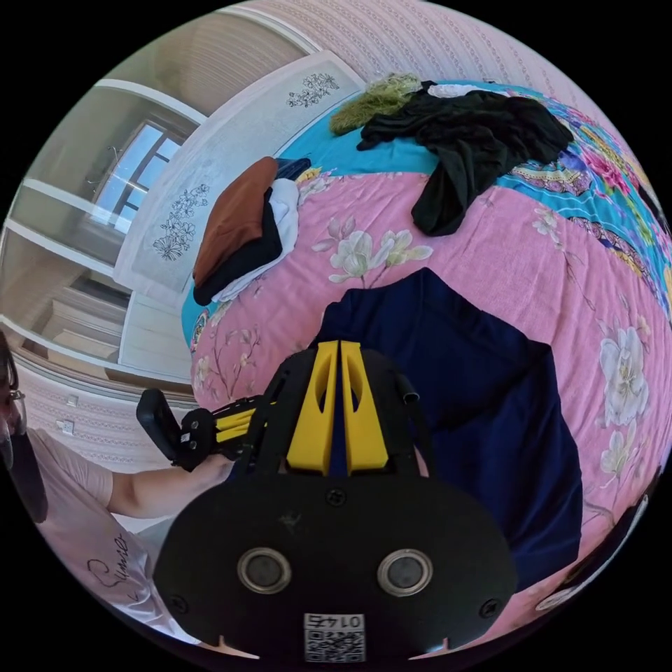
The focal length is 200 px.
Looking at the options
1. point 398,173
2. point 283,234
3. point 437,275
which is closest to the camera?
point 437,275

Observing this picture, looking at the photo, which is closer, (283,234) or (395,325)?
(395,325)

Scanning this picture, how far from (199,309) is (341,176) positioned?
0.736 metres

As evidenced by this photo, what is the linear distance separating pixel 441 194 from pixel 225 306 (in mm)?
574

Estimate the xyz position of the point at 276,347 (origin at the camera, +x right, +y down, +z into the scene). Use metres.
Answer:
(-0.108, 0.004, 0.339)

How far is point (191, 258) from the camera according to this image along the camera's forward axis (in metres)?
0.785

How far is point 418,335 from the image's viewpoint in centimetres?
20.6

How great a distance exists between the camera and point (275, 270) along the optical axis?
403 mm

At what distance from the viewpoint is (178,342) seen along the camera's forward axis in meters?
1.129

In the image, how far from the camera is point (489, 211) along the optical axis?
177mm

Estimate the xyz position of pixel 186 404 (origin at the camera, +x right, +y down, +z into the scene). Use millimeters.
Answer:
(-1380, 541, 1439)

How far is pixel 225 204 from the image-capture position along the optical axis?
0.361 meters

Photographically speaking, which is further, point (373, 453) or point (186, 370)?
point (186, 370)

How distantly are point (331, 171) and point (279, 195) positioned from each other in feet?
0.578

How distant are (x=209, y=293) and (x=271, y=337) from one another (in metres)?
0.256

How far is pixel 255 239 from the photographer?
0.341m

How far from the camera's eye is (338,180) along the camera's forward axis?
15.08 inches

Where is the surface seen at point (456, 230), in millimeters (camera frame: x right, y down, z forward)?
(155, -148, 202)

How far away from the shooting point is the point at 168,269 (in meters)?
0.740

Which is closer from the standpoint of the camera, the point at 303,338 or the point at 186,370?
the point at 303,338

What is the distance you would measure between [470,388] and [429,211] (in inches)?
9.17

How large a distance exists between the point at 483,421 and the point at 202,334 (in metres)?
0.745

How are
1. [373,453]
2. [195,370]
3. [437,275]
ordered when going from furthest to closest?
[195,370], [437,275], [373,453]
